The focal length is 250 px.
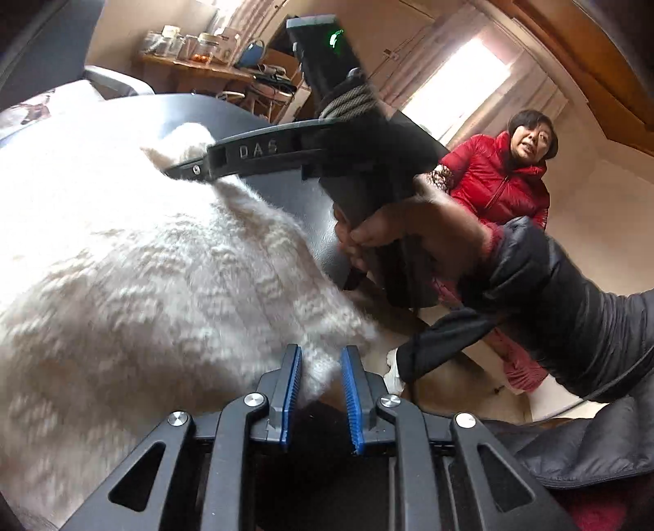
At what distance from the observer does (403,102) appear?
2184mm

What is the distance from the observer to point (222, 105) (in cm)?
54.1

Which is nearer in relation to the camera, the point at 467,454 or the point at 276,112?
the point at 467,454

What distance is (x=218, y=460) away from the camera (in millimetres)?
49

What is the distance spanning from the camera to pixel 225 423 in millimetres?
64

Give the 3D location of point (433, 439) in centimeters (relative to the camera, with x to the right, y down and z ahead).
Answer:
(3.5, 4.9, 6.2)

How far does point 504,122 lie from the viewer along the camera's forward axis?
1.855 meters

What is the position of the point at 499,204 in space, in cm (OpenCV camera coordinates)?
(62.1, -27.3, 70.1)

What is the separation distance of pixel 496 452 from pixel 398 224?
0.127 meters

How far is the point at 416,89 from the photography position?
6.684 ft

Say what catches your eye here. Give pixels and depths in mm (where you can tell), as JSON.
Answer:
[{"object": "red jacket", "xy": [499, 180], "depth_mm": 686}, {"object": "white knitted sweater", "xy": [134, 261]}]

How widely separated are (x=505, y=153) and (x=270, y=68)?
1595 mm

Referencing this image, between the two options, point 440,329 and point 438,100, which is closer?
point 440,329

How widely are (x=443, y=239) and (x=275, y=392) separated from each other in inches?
5.44

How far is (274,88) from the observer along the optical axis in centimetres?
130.7

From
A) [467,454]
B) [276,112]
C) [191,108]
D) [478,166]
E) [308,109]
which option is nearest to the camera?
[467,454]

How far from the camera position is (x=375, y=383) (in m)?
0.091

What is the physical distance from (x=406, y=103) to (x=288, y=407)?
10.104 ft
